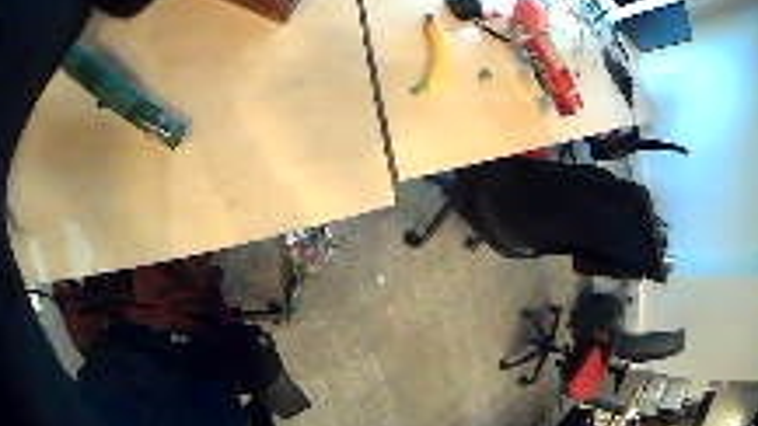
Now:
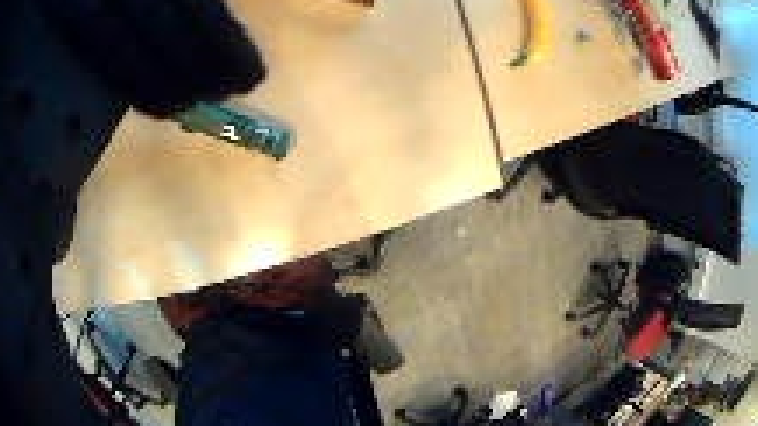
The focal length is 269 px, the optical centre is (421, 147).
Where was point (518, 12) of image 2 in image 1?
[423, 45]
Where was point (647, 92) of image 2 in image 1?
[552, 128]
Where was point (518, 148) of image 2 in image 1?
[414, 168]
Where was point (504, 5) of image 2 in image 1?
[410, 38]
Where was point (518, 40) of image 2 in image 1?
[420, 70]
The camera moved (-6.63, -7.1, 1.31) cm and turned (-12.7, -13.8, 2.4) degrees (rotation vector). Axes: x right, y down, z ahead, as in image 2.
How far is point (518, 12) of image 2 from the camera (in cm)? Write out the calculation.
Match in image 1: (423, 45)
Lens distortion: too large to triangulate
Depth by eye ≈ 44.8 cm
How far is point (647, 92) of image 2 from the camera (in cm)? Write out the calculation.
Match in image 1: (552, 128)
Lens distortion: too large to triangulate
Depth by eye ≈ 56.8 cm
